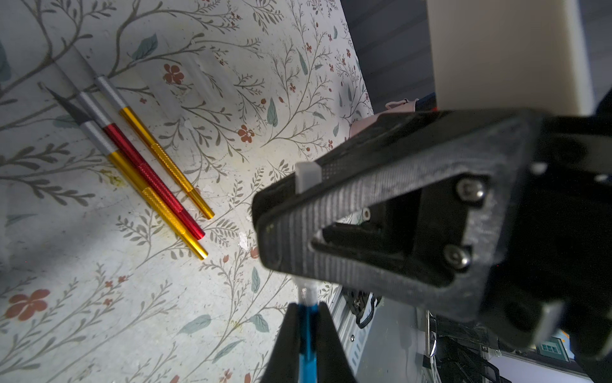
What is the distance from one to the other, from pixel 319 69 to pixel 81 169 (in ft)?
1.036

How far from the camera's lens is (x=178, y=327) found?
15.8cm

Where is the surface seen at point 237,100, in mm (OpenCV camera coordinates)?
(-69, -86, 218)

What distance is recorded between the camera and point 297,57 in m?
0.303

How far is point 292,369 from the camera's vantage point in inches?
2.45

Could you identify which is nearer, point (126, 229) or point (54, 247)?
point (54, 247)

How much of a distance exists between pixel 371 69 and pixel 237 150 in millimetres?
445

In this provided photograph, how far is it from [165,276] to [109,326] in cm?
3.6

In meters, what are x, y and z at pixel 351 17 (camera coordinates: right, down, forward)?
(0.103, -0.364, 0.481)

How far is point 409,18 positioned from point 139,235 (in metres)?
0.564

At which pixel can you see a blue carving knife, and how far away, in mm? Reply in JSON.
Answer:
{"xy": [307, 334], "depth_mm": 81}

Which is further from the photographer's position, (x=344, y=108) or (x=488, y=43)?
(x=344, y=108)

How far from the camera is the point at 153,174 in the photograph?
0.151 m

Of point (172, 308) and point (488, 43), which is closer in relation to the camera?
point (488, 43)

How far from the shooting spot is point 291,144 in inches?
10.83

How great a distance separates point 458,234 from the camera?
0.063m

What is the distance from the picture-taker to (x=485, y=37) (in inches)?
2.96

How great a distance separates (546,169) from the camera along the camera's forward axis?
57 millimetres
